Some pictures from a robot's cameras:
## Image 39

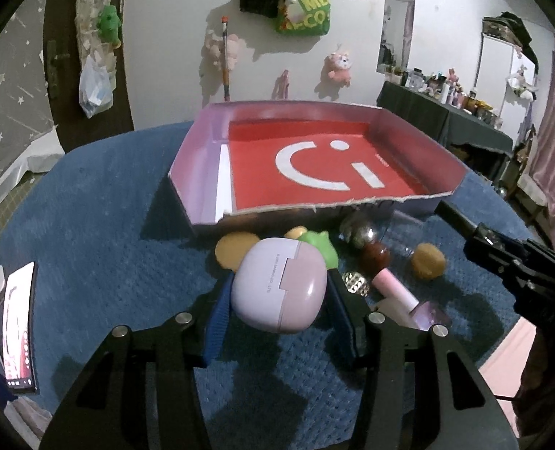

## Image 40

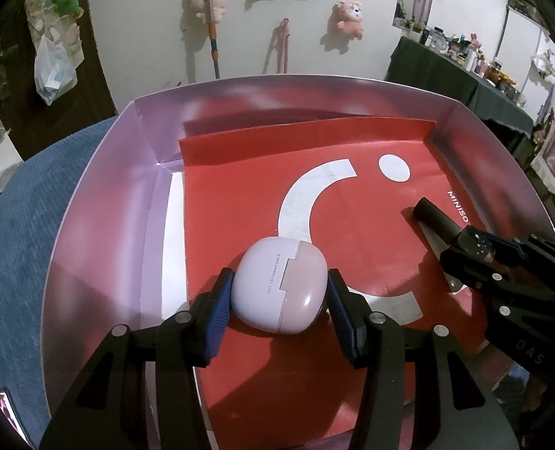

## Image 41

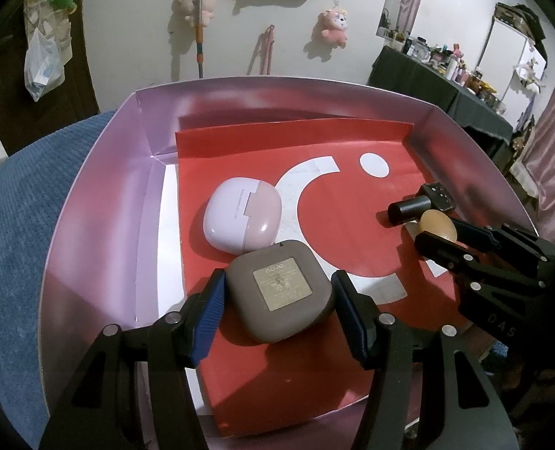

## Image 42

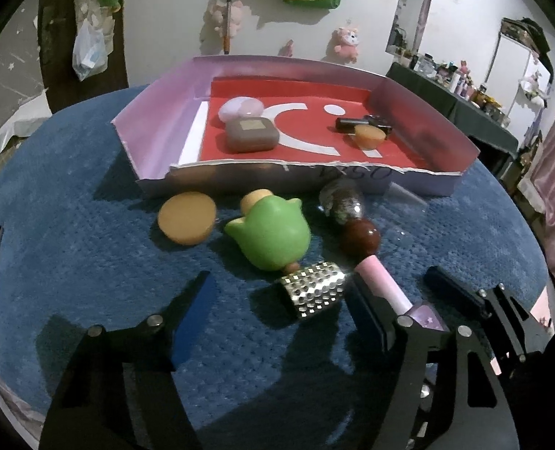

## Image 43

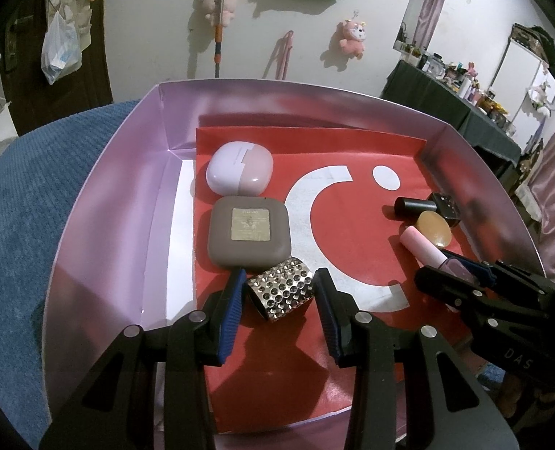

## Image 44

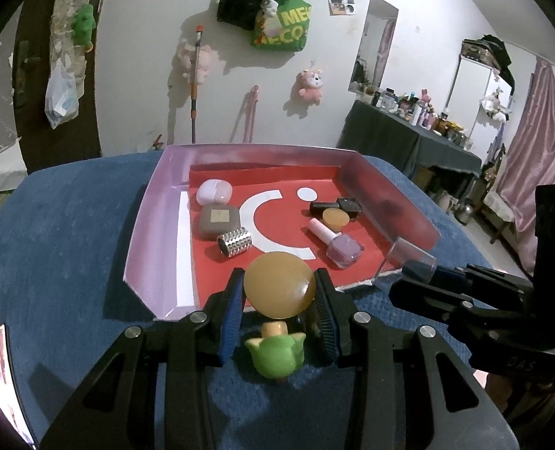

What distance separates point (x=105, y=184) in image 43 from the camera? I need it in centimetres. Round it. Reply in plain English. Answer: That's 8cm.
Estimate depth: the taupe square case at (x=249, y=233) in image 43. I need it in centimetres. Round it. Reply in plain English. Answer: Estimated at 13cm.
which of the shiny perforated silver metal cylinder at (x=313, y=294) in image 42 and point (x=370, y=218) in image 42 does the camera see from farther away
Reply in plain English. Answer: That's point (x=370, y=218) in image 42.
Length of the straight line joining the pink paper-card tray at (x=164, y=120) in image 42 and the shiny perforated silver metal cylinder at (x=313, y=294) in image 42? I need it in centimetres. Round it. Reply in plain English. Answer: ~21cm
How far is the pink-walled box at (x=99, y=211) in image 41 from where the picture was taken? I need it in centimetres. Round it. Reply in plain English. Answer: It's roughly 9cm from the lens.
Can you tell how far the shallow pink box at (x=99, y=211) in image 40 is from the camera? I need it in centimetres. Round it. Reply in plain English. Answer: Roughly 9cm from the viewpoint.
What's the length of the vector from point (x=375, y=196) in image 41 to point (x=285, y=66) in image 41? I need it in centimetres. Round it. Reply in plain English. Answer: It's about 130cm.
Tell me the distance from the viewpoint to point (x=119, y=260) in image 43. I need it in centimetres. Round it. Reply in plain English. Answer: Point (x=119, y=260) in image 43 sits about 10cm away.
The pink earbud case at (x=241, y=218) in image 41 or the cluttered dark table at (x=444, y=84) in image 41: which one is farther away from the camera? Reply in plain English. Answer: The cluttered dark table is further away.
